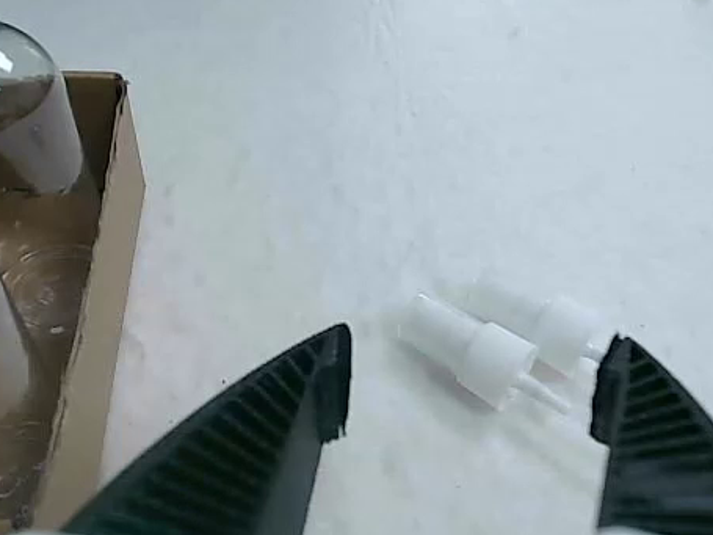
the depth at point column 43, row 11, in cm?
34.1 cm

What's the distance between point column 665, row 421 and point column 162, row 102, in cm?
25.2 cm

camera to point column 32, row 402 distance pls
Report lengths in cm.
20.8 cm

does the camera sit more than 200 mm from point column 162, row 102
yes

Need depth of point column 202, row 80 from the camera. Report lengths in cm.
31.4 cm

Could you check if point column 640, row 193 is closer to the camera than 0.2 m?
no

